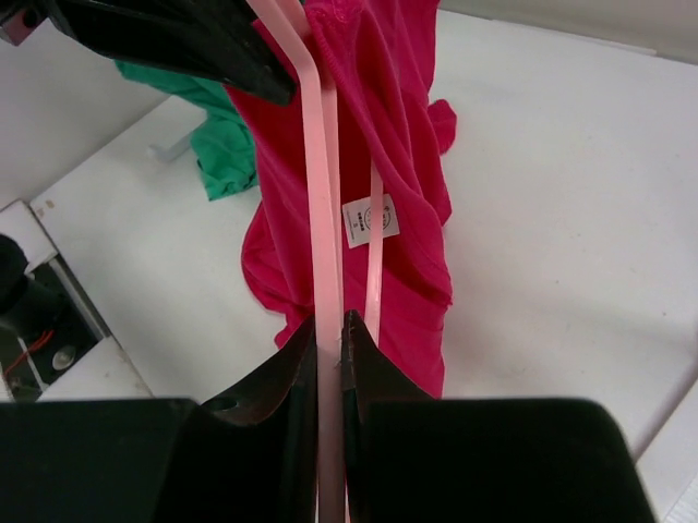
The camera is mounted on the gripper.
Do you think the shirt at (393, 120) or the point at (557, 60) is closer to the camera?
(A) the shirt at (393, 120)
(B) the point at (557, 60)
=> (A) the shirt at (393, 120)
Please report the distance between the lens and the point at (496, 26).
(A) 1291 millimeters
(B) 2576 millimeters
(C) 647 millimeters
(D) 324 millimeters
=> (C) 647 millimeters
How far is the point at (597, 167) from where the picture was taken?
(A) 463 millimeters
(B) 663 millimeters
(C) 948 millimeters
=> (A) 463 millimeters
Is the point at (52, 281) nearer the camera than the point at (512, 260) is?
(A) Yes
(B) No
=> (B) No
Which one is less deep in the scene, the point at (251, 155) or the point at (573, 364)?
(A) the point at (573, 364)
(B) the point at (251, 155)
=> (A) the point at (573, 364)
